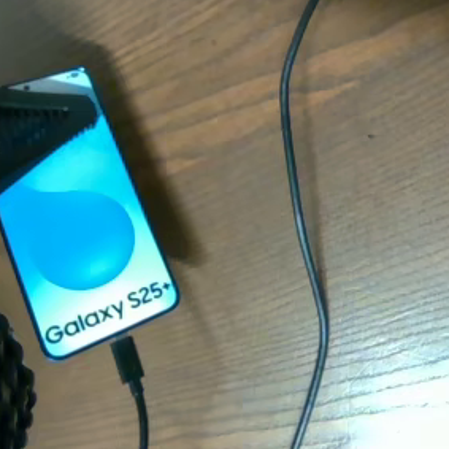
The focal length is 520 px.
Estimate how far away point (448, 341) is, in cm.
26.5
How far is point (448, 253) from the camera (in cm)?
26.5
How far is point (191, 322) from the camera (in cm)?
32.0
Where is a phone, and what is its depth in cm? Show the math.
Pixel: (97, 283)
Endpoints: (3, 237), (132, 184)
Apparent size = √((132 - 3)² + (237 - 184)²) = 139 px
Real size ≈ 7.5 cm
Depth = focal length × real size / apparent size = 520 × 7.5 / 139 = 28.1 cm
